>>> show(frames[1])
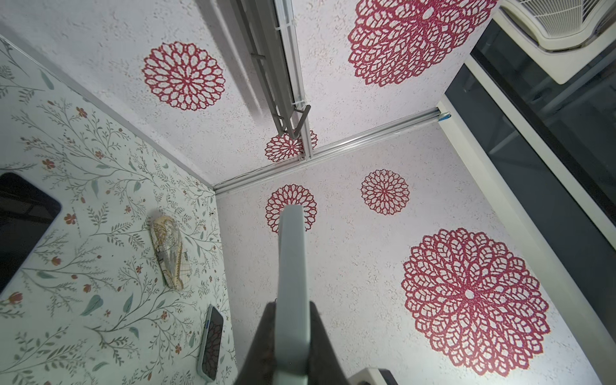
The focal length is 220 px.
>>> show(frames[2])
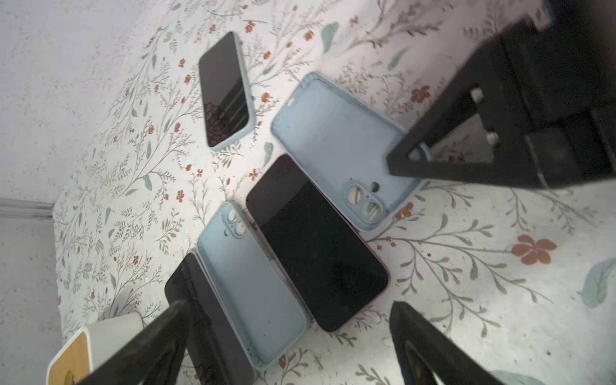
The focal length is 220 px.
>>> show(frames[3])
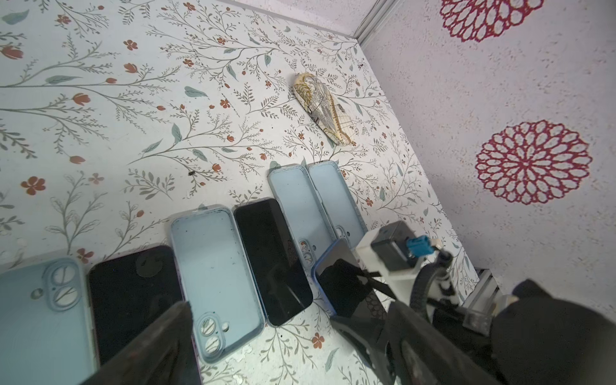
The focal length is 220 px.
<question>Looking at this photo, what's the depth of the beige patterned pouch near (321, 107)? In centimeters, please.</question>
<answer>approximately 40.8 cm</answer>
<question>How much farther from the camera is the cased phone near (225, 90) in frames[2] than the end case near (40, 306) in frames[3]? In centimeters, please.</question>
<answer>9.7 cm</answer>
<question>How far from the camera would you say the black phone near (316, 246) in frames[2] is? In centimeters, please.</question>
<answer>approximately 19.1 cm</answer>
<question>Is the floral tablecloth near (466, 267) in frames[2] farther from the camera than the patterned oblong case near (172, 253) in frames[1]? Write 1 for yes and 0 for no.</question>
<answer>0</answer>
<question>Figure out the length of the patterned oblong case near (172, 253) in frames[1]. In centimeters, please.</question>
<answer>approximately 15.6 cm</answer>
